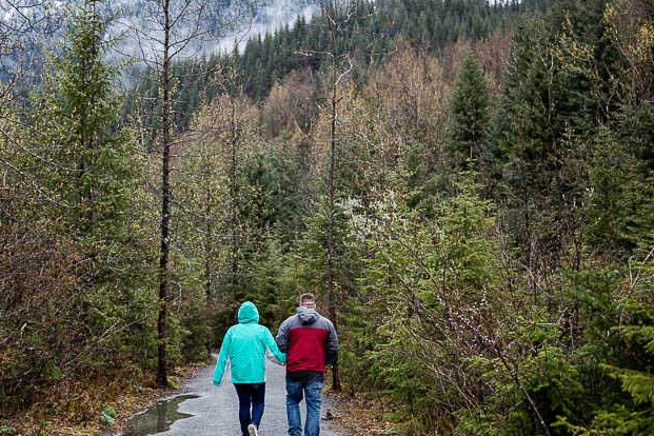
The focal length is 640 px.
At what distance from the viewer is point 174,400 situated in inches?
597

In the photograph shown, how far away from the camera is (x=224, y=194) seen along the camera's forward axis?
31.3 metres

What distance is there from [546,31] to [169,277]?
32.1 metres

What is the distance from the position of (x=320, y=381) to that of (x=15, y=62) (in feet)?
19.7

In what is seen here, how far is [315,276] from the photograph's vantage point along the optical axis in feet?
64.9

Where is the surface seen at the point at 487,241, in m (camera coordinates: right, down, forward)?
(2.61, 0.37, 10.83)

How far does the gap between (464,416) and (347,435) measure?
4.33 m

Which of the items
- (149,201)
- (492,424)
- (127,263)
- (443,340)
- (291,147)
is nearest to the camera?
(492,424)

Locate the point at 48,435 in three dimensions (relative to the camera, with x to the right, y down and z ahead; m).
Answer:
(-3.98, 3.10, 9.18)

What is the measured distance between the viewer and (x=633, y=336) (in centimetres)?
543

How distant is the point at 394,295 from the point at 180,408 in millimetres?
5823

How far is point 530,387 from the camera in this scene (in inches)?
239

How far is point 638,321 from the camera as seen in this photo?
533 cm

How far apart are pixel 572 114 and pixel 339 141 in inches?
714

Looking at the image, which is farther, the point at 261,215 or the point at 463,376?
the point at 261,215

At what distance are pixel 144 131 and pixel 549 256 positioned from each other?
11041 millimetres

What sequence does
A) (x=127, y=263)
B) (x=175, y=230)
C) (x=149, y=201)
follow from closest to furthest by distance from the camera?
1. (x=127, y=263)
2. (x=149, y=201)
3. (x=175, y=230)

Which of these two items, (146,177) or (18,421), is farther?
(146,177)

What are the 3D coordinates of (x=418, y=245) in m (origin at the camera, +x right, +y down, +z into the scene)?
(1.61, 0.48, 11.67)

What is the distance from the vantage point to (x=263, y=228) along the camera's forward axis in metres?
35.3

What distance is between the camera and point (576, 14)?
3981 centimetres

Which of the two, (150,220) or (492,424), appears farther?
(150,220)

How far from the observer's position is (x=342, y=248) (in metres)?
19.0
